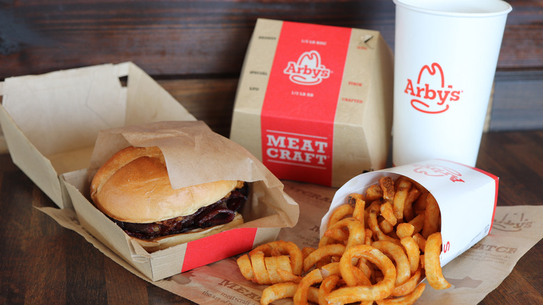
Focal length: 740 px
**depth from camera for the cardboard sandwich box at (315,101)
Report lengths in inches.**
21.5 inches

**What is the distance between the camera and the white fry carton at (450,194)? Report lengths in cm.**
44.9 centimetres

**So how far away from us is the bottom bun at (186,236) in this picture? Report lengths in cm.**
46.6 centimetres

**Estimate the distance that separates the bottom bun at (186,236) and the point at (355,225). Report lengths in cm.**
10.6 centimetres

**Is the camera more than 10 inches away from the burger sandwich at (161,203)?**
yes

